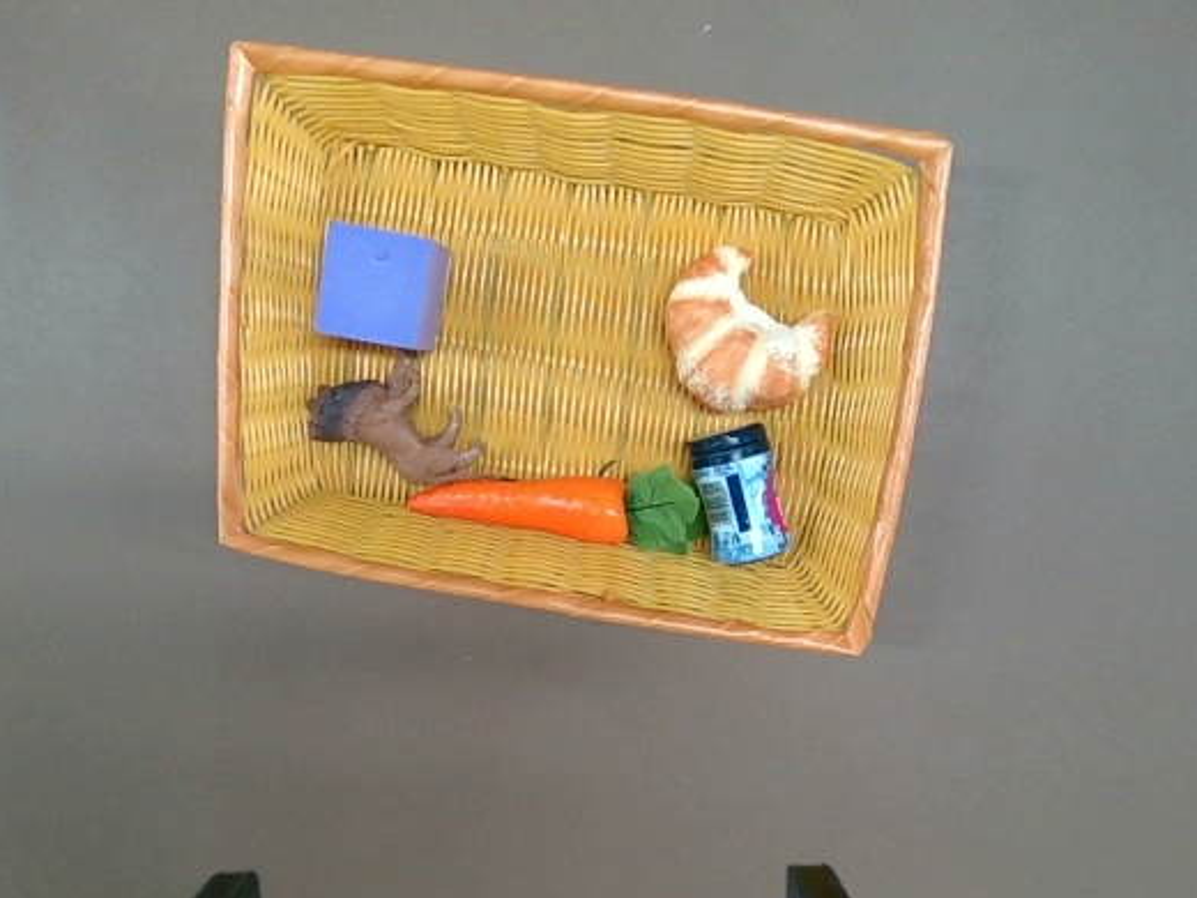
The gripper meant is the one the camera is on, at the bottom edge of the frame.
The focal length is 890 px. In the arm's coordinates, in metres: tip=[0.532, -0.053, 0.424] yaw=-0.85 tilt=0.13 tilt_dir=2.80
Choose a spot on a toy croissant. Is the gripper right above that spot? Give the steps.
Toy croissant: pixel (737, 358)
Where the gripper would land: (635, 540)
Gap right in the picture ≈ 0.060 m
Gap up in the picture ≈ 0.107 m
Picture right, in the arm's axes = (cos(yaw), sin(yaw)) = (cos(-0.85), sin(-0.85)) = (0.660, -0.751)
Picture up, in the arm's axes = (-sin(yaw), cos(yaw)) = (0.751, 0.660)
Move = gap right × picture right + gap up × picture up = 0.060 × (0.660, -0.751) + 0.107 × (0.751, 0.660) = (0.120, 0.026) m
New position = tip + move = (0.532, -0.053) + (0.120, 0.026) = (0.652, -0.027) m
Length of the move = √(0.120² + 0.026²) = 0.123 m
Lined up (within 0.02 m)? 0.123 ≥ 0.02, so no
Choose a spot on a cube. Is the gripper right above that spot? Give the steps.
Cube: pixel (380, 293)
Where the gripper would land: (635, 540)
Gap right in the picture ≈ -0.142 m
Gap up in the picture ≈ 0.146 m
Picture right, in the arm's axes = (cos(yaw), sin(yaw)) = (cos(-0.85), sin(-0.85)) = (0.660, -0.751)
Picture up, in the arm's axes = (-sin(yaw), cos(yaw)) = (0.751, 0.660)
Move = gap right × picture right + gap up × picture up = -0.142 × (0.660, -0.751) + 0.146 × (0.751, 0.660) = (0.016, 0.203) m
New position = tip + move = (0.532, -0.053) + (0.016, 0.203) = (0.548, 0.150) m
Length of the move = √(0.016² + 0.203²) = 0.204 m
Lined up (within 0.02 m)? 0.204 ≥ 0.02, so no
